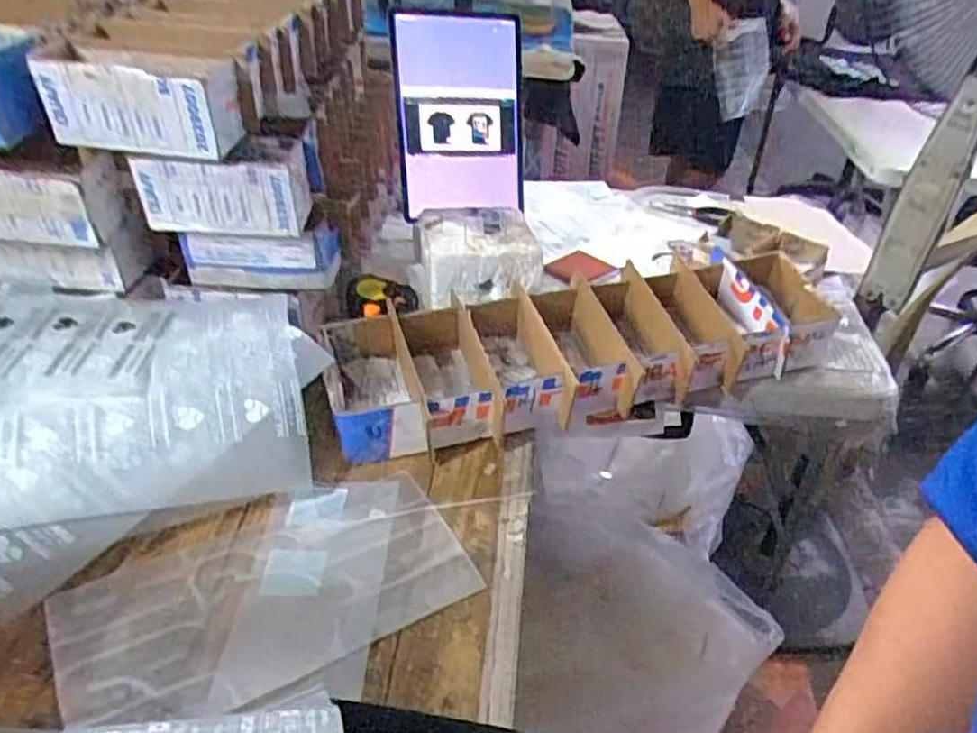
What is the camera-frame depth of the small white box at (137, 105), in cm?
67.0
